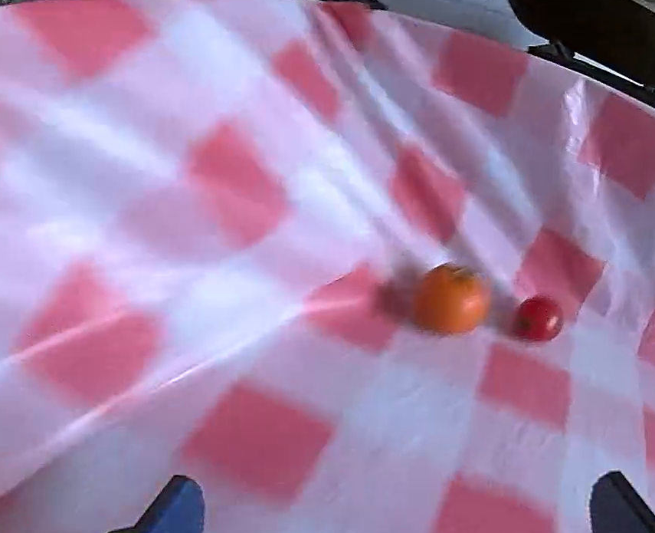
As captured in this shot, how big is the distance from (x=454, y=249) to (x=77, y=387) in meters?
0.248

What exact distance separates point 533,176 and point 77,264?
278 millimetres

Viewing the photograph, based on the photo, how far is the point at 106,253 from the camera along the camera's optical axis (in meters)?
0.192

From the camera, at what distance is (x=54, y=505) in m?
0.153

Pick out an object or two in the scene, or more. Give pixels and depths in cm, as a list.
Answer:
- red-and-white checked tablecloth (247,442): 19.8 cm
- orange fruit (452,298): 26.4 cm
- small red fruit (537,319): 27.7 cm
- black wok (607,22): 41.5 cm

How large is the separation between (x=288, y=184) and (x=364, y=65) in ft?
0.410

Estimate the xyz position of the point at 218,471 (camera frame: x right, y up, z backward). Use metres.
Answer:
(-0.048, -0.084, -0.183)

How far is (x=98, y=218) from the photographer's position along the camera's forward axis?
0.186m

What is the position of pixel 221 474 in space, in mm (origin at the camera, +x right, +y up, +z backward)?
(-47, -85, -182)

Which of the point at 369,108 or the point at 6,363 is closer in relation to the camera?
the point at 6,363

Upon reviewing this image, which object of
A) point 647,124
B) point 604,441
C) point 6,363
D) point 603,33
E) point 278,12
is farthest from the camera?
point 603,33

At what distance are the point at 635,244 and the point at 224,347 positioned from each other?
28.0cm

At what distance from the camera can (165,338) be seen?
0.698 ft

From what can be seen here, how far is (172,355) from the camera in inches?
8.49

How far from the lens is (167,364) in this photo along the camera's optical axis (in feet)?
0.699

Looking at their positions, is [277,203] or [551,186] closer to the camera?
[277,203]

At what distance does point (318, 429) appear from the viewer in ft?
0.685

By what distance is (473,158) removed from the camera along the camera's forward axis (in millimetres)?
311
